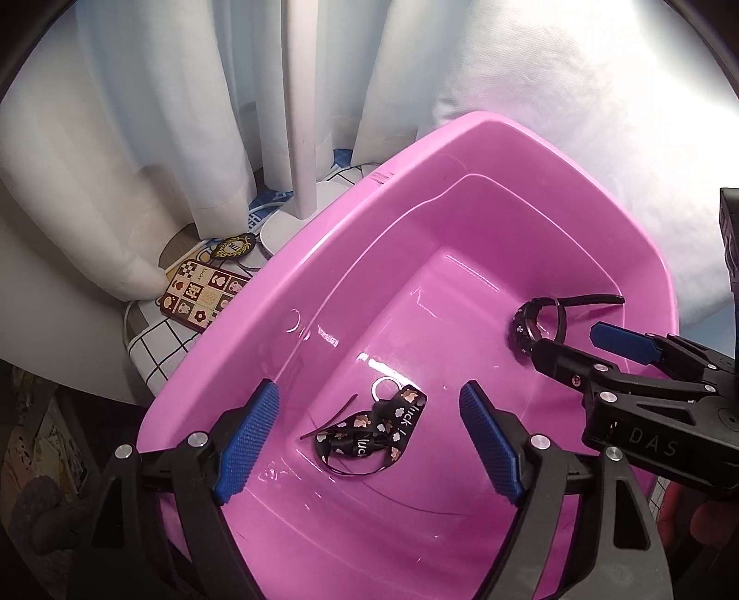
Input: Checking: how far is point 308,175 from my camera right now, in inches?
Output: Around 10 in.
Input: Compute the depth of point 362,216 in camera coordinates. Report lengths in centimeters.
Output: Approximately 14 cm.
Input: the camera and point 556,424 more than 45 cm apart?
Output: no
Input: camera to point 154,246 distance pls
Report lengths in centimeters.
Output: Close to 29 cm.
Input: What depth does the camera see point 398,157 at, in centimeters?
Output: I'd say 16 cm.
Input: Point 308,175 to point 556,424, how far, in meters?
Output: I get 0.36 m.
